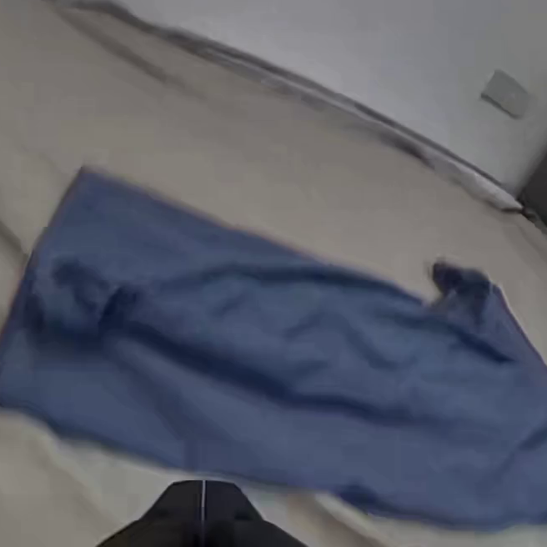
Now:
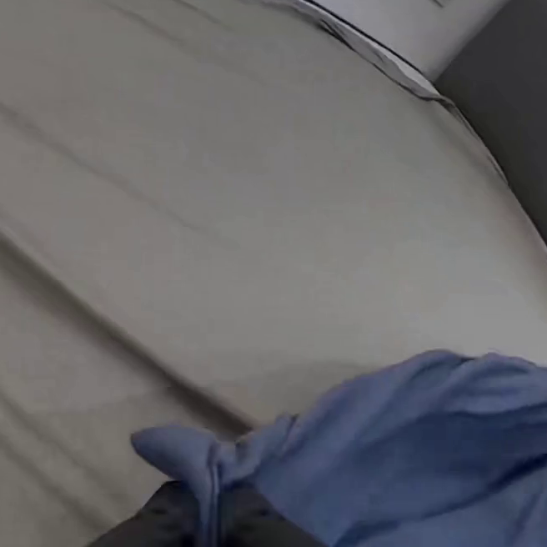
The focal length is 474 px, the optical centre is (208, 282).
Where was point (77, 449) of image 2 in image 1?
[106, 471]
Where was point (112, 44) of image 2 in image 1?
[193, 153]
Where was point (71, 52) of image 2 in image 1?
[154, 156]
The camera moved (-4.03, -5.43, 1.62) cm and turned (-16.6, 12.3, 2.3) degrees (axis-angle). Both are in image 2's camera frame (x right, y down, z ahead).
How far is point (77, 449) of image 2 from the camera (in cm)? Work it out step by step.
Match in image 1: (106, 471)
Lens distortion: too large to triangulate
Depth by eye ≈ 24.4 cm
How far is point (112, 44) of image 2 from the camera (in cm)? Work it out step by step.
Match in image 1: (193, 153)
Lens distortion: too large to triangulate
Depth by eye ≈ 49.0 cm
